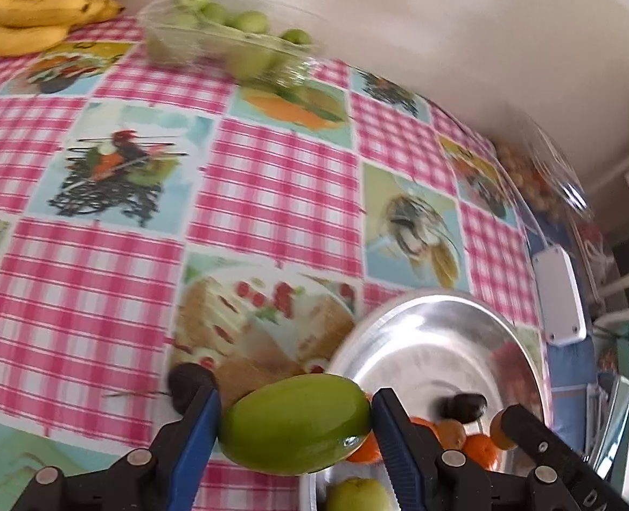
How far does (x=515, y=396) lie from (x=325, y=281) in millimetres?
200

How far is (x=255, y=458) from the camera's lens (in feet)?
0.30

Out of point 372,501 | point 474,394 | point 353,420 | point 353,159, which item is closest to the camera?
point 353,420

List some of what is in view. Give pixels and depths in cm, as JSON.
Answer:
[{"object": "green mango", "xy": [295, 433], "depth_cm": 9.1}, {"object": "checked tablecloth", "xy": [276, 186], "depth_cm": 24.5}]

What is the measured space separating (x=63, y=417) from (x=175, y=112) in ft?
0.78

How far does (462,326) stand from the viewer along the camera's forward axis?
0.772 ft

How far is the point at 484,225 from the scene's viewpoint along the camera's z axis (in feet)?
1.11

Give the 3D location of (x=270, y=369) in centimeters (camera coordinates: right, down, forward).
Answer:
(-2.5, 6.5, 18.2)

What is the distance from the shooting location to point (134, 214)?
0.19m

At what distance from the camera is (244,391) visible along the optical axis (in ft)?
0.56

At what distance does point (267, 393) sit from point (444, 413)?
17.8 centimetres

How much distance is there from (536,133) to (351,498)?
19.86 inches

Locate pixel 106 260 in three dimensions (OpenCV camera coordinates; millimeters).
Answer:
(-124, -1, 170)

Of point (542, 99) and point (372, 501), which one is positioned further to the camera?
point (542, 99)

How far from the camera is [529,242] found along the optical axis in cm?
37.8

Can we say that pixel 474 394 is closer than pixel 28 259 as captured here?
No

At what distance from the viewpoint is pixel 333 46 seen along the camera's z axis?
376 mm

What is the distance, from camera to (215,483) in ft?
0.46
